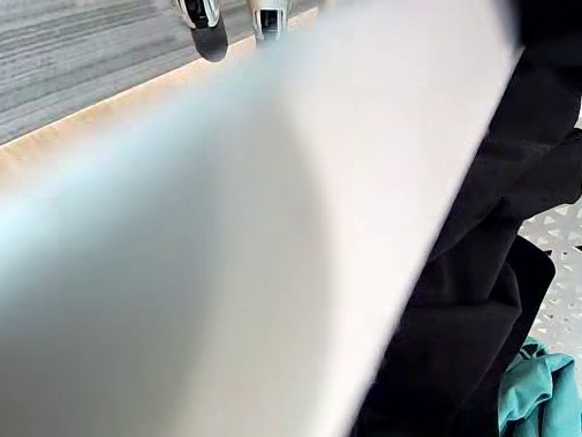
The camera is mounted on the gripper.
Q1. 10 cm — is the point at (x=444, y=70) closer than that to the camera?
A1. yes

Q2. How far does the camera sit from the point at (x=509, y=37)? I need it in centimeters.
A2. I'd estimate 8.2 cm.

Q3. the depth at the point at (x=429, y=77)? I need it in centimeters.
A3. Somewhere near 6.7 cm.

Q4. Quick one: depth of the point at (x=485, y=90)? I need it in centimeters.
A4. Approximately 7.8 cm.

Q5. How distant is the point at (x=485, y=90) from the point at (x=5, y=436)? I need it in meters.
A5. I'd say 0.096 m.

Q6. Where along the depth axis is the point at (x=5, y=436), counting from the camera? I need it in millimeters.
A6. Maybe 32 mm.

